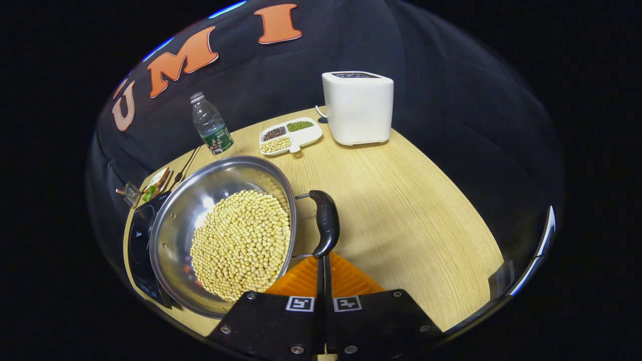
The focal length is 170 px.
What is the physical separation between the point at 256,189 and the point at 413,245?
0.809ft

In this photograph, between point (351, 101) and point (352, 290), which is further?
point (351, 101)

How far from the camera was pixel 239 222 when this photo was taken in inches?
8.31

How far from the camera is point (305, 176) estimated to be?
27.2 cm

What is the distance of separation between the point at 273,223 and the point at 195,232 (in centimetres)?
16.3

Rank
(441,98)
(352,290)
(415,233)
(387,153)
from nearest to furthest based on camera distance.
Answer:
(352,290) → (415,233) → (387,153) → (441,98)

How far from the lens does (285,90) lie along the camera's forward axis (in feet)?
1.612

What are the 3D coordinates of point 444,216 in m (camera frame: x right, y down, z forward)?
(0.172, 0.052, 0.173)

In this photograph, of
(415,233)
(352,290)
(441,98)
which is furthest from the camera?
(441,98)

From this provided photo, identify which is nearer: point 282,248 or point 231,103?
point 282,248

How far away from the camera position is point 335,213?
0.463 ft

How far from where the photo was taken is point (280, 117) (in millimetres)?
502

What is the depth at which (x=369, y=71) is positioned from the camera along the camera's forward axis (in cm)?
47.6

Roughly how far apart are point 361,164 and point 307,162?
100mm

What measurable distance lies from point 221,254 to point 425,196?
31.5 centimetres

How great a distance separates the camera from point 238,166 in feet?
0.772

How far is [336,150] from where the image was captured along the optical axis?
310mm

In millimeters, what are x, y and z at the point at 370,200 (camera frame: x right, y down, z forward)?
(68, 26, 216)

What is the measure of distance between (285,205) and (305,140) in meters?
0.184

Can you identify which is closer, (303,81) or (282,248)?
(282,248)

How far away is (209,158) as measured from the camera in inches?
15.42

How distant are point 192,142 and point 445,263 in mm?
861

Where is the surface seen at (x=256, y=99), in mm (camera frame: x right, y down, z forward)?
(-246, -364, 483)
